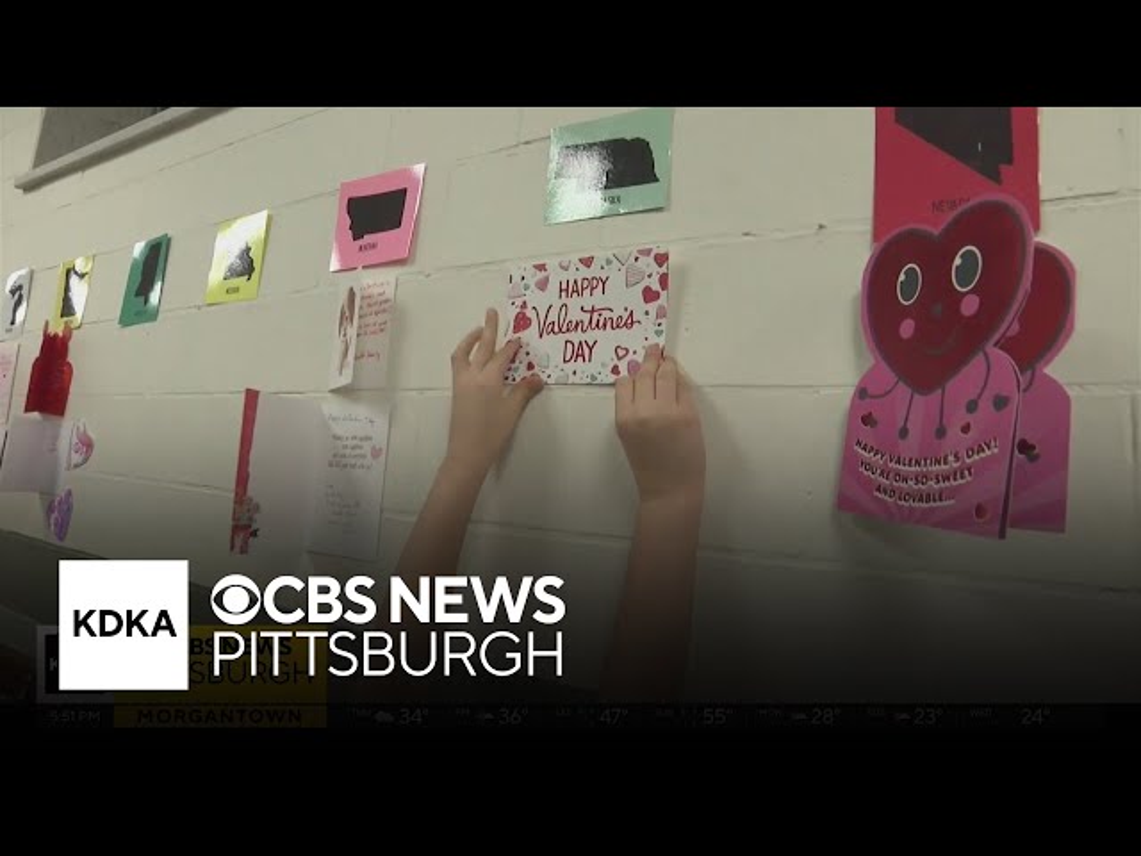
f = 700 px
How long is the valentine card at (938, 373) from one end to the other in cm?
26.4
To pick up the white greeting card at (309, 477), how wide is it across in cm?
20.9
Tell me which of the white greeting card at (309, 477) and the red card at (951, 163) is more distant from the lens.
white greeting card
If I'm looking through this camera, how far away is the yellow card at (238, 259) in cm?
107.3
